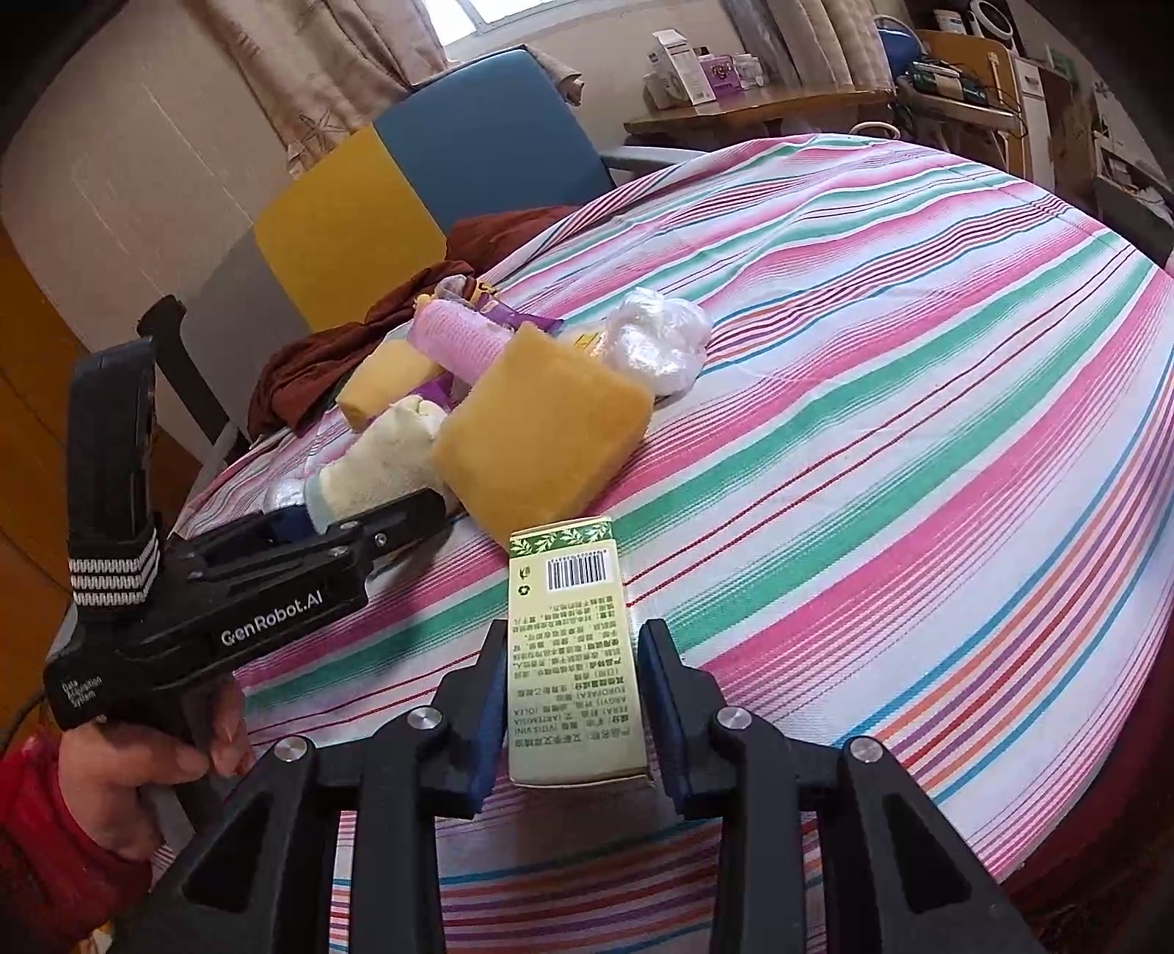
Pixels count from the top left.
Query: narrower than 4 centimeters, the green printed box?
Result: yes
